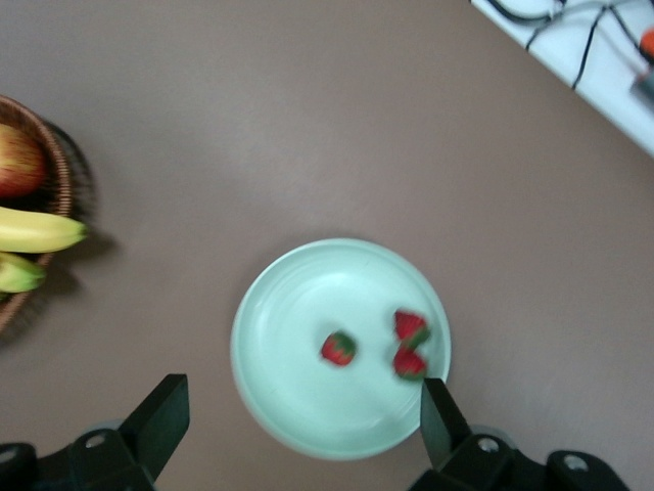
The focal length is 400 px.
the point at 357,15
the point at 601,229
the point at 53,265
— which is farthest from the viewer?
the point at 53,265

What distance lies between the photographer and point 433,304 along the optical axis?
35.7 cm

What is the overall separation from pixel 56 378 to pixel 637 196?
1.976 feet

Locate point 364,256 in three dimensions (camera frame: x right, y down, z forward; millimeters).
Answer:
(32, 6, 374)

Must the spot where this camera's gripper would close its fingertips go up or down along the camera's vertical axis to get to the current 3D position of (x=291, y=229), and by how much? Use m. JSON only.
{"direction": "up", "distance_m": 0.082}

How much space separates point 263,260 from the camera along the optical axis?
0.395 meters

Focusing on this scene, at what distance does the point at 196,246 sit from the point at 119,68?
0.206 metres

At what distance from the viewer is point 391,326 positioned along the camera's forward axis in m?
0.379

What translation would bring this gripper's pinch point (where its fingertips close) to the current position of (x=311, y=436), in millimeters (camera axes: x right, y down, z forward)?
(-8, 113, 207)

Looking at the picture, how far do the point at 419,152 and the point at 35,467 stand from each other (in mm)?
357

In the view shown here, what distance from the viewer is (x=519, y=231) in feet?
1.219

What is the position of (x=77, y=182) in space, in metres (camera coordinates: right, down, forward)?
(-0.266, -0.071, 0.413)

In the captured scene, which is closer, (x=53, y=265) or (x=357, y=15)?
(x=357, y=15)

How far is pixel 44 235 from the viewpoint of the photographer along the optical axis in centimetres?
35.1

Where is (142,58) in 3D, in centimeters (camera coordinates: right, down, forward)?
(-19.6, -19.9, 40.9)

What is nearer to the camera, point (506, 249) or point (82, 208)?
point (506, 249)

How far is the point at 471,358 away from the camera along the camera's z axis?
37.5 cm

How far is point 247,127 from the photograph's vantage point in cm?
39.8

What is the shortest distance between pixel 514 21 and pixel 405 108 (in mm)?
131

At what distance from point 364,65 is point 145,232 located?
0.910ft

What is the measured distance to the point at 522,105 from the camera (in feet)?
1.223

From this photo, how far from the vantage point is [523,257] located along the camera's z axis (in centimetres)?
37.1

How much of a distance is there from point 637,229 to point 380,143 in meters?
0.250

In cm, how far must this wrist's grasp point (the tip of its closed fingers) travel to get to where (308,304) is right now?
22.2

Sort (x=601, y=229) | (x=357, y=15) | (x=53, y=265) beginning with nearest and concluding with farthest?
1. (x=601, y=229)
2. (x=357, y=15)
3. (x=53, y=265)

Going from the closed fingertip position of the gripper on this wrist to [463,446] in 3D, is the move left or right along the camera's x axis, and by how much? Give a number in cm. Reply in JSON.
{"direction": "right", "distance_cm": 4.6}

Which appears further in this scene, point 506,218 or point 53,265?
point 53,265
